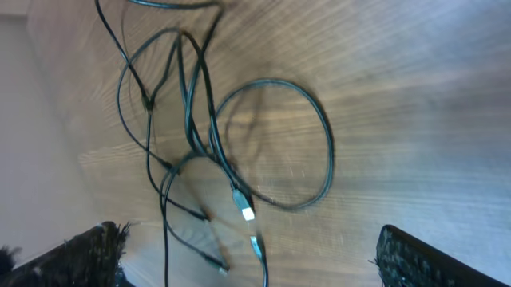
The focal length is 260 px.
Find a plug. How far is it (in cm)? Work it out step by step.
Pixel: (243, 202)
Edge pixels: (235, 188), (253, 218)
Apparent size = √((253 - 235)² + (218 - 188)²) = 35 px
Physical size ≈ 4.2 cm
Depth = focal length × physical size / apparent size = 260 × 4.2 / 35 = 31.2 cm
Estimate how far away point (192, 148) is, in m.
0.348
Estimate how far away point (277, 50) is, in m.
0.221
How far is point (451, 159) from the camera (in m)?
0.164
